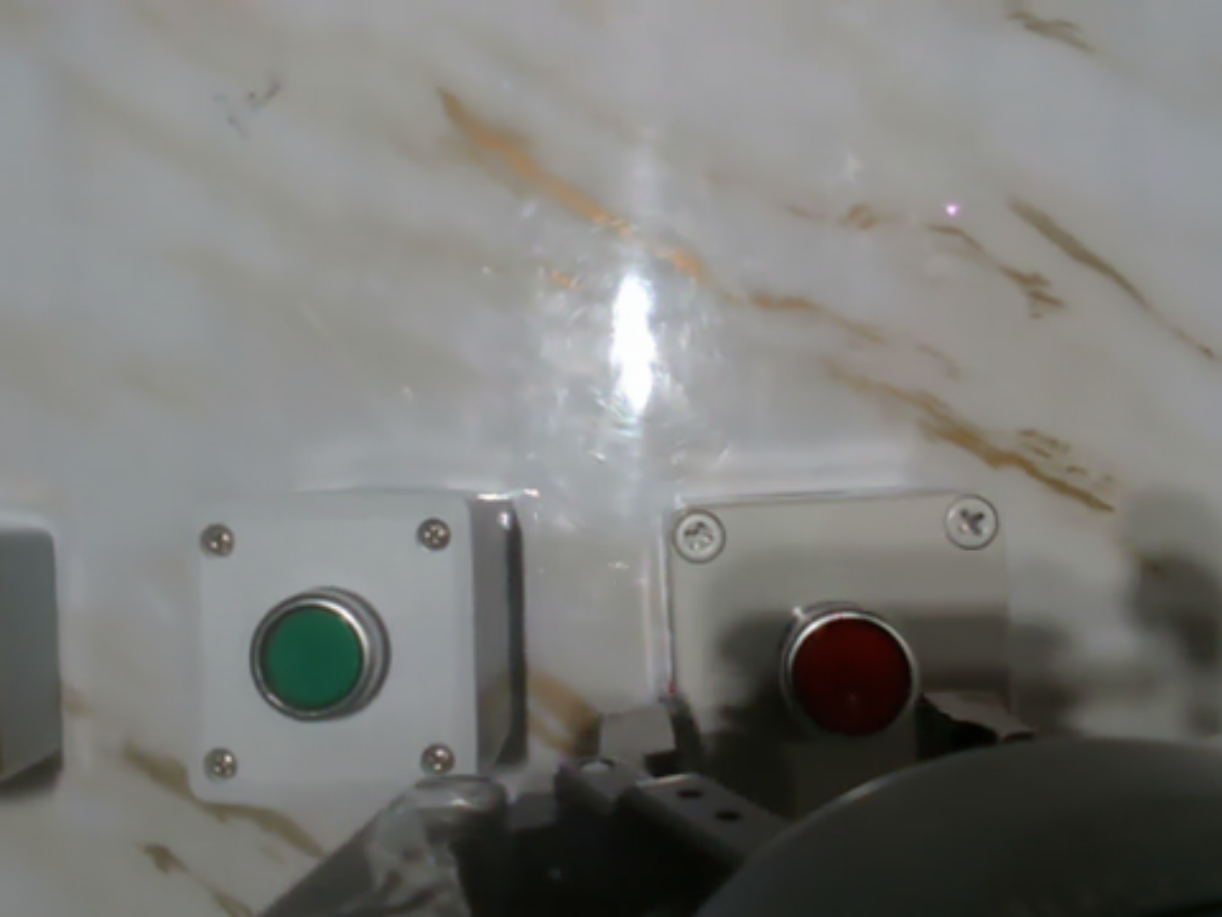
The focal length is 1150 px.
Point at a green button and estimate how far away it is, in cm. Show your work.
Pixel: (309, 640)
Opposite edges: (273, 620), (347, 694)
Apparent span = sqrt((347 - 273)^2 + (694 - 620)^2) = 105 px
True span: about 2.4 cm
Depth = focal length * true span / apparent span = 1150 * 2.4 / 105 = 26.3 cm
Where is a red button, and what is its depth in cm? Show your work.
Pixel: (846, 658)
Opposite edges: (785, 673), (915, 673)
Apparent span = 915 - 785 = 130 px
True span: about 2.7 cm
Depth = focal length * true span / apparent span = 1150 * 2.7 / 130 = 23.9 cm
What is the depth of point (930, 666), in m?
0.25
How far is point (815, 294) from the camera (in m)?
0.34
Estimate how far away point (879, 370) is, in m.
0.34
